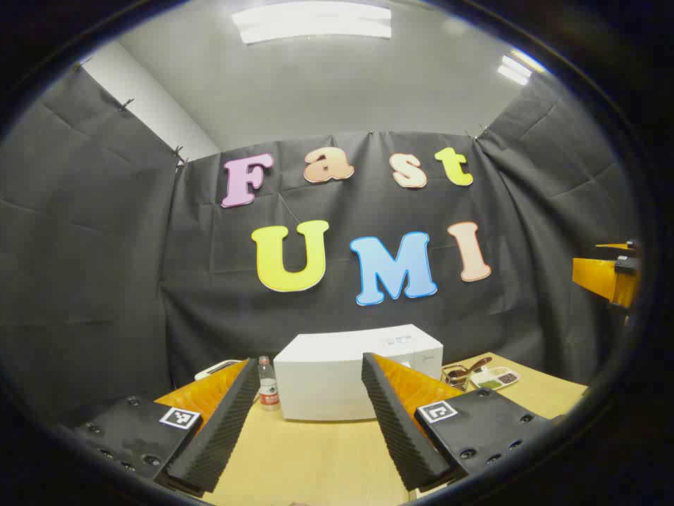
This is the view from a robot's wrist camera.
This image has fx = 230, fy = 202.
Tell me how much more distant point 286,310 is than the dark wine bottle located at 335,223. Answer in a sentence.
This image doesn't seem to have a dark wine bottle in it.
Need the farther of point 120,291 and point 290,363 from the camera. Tell me briefly.
For point 120,291 versus point 290,363, the deeper object is point 120,291.
Is a white microwave in the frame? Reply YES or NO.
YES
Find the depth of point 459,283. Tell me briefly.
From the lens, point 459,283 is about 95.1 cm away.
small bottle visible? Reply YES or NO.
YES
